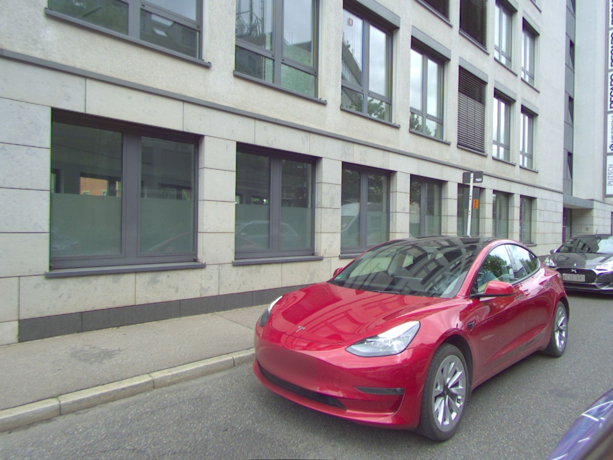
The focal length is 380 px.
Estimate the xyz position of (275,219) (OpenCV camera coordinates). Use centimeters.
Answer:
(-60, -19, 724)

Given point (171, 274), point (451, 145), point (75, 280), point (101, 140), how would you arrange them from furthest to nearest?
point (451, 145) → point (101, 140) → point (171, 274) → point (75, 280)

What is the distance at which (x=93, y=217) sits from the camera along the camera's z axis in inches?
202

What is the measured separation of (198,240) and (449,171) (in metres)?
8.26

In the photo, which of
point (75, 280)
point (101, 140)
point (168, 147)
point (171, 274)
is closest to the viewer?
point (75, 280)

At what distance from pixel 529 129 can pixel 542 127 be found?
0.48 meters

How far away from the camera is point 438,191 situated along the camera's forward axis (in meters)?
11.9

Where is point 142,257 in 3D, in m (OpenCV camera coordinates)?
(-2.43, 0.38, 5.53)

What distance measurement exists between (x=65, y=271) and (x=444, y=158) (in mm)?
9961

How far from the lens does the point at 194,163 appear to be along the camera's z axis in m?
6.07

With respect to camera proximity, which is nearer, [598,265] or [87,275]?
[87,275]

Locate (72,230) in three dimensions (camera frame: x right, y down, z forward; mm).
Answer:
(-3122, 10, 4937)

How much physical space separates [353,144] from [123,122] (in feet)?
15.9

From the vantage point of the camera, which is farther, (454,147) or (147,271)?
(454,147)

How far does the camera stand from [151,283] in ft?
17.9

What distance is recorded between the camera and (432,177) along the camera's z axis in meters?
11.1

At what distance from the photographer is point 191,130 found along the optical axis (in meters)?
5.84

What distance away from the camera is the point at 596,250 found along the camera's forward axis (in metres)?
9.72

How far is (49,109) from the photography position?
461 cm

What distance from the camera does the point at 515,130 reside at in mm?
15294

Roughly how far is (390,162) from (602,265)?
5.27 m

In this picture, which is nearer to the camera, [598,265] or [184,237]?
[184,237]

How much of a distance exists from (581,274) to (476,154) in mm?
4976
